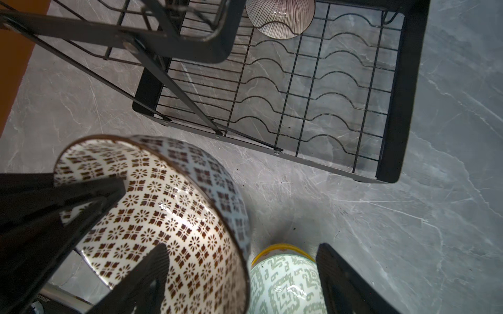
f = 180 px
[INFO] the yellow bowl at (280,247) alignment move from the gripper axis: right 5.0 cm, down 12.8 cm
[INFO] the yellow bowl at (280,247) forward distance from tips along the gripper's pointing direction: 9.6 cm
